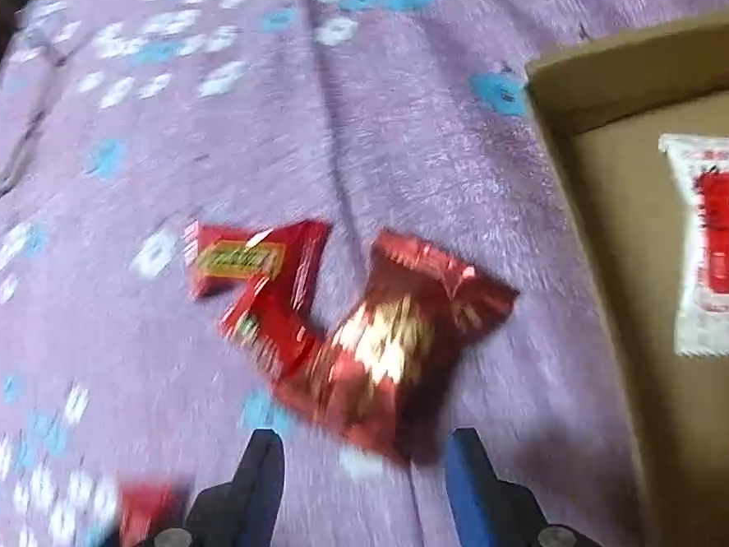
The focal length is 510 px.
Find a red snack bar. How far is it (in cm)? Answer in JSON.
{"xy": [426, 304], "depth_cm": 15.3}
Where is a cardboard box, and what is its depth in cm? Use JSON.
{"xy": [718, 74], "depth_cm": 13.2}
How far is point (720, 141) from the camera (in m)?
0.131
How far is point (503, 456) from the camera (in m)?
0.152
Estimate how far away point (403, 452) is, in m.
0.161
